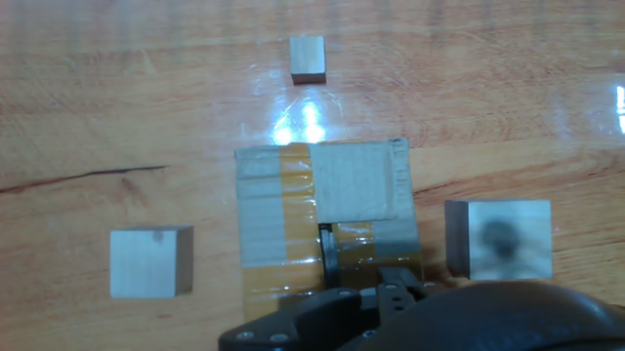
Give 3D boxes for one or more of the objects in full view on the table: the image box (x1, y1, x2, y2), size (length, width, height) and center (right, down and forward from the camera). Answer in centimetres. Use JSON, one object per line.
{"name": "silver metal cube", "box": [445, 199, 553, 280], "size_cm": [6.4, 5.7, 6.1], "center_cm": [14.2, 4.8, 35.0]}
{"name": "silver metal cube", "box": [110, 226, 193, 298], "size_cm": [5.3, 5.1, 4.8], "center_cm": [-12.4, 6.6, 35.7]}
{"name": "silver metal cube", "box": [289, 36, 326, 84], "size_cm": [3.2, 2.8, 2.9], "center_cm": [-0.4, -9.5, 37.1]}

